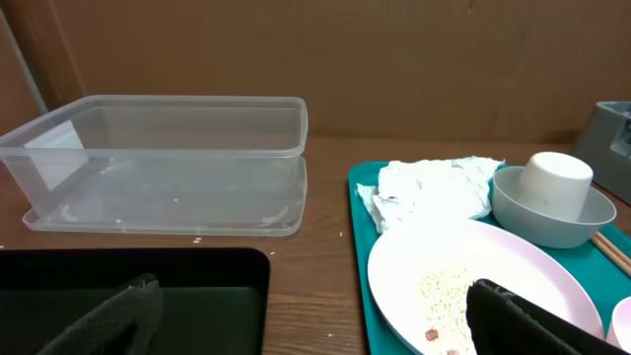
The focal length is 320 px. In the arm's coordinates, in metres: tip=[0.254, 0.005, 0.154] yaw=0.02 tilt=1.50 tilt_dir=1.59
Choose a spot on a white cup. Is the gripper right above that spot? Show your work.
White cup: pixel (555, 178)
Going straight down, the gripper lands: below the picture
Offset right in the picture ≈ 0.249 m
Offset up in the picture ≈ 0.218 m
Picture right, in the arm's axes = (cos(yaw), sin(yaw)) = (cos(0.02), sin(0.02)) = (1.000, 0.020)
Picture up, in the arm's axes = (-sin(yaw), cos(yaw)) = (-0.020, 1.000)
Move = offset right × picture right + offset up × picture up = 0.249 × (1.000, 0.020) + 0.218 × (-0.020, 1.000) = (0.245, 0.223) m
Goal = tip + move = (0.254, 0.005) + (0.245, 0.223) = (0.499, 0.228) m
Length of the move = √(0.245² + 0.223²) = 0.331 m
Lined up (within 0.02 m)? 0.331 ≥ 0.02, so no
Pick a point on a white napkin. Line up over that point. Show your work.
White napkin: pixel (428, 188)
Going straight down, the gripper lands: below the picture
Offset right in the picture ≈ 0.139 m
Offset up in the picture ≈ 0.265 m
Picture right, in the arm's axes = (cos(yaw), sin(yaw)) = (cos(0.02), sin(0.02)) = (1.000, 0.020)
Picture up, in the arm's axes = (-sin(yaw), cos(yaw)) = (-0.020, 1.000)
Move = offset right × picture right + offset up × picture up = 0.139 × (1.000, 0.020) + 0.265 × (-0.020, 1.000) = (0.134, 0.268) m
Goal = tip + move = (0.254, 0.005) + (0.134, 0.268) = (0.388, 0.273) m
Length of the move = √(0.134² + 0.268²) = 0.300 m
Lined up before the move (within 0.02 m)? 0.300 ≥ 0.02, so no
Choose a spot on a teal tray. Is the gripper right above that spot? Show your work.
Teal tray: pixel (605, 282)
Going straight down, the gripper lands: below the picture
Offset right in the picture ≈ 0.290 m
Offset up in the picture ≈ 0.155 m
Picture right, in the arm's axes = (cos(yaw), sin(yaw)) = (cos(0.02), sin(0.02)) = (1.000, 0.020)
Picture up, in the arm's axes = (-sin(yaw), cos(yaw)) = (-0.020, 1.000)
Move = offset right × picture right + offset up × picture up = 0.290 × (1.000, 0.020) + 0.155 × (-0.020, 1.000) = (0.287, 0.161) m
Goal = tip + move = (0.254, 0.005) + (0.287, 0.161) = (0.541, 0.166) m
Length of the move = √(0.287² + 0.161²) = 0.329 m
Lined up (within 0.02 m)? 0.329 ≥ 0.02, so no
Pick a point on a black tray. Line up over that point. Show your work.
Black tray: pixel (57, 282)
Going straight down, the gripper lands: below the picture
Offset right in the picture ≈ -0.226 m
Offset up in the picture ≈ 0.134 m
Picture right, in the arm's axes = (cos(yaw), sin(yaw)) = (cos(0.02), sin(0.02)) = (1.000, 0.020)
Picture up, in the arm's axes = (-sin(yaw), cos(yaw)) = (-0.020, 1.000)
Move = offset right × picture right + offset up × picture up = -0.226 × (1.000, 0.020) + 0.134 × (-0.020, 1.000) = (-0.229, 0.129) m
Goal = tip + move = (0.254, 0.005) + (-0.229, 0.129) = (0.025, 0.134) m
Length of the move = √((-0.229)² + 0.129²) = 0.263 m
Lined up before the move (within 0.02 m)? 0.263 ≥ 0.02, so no
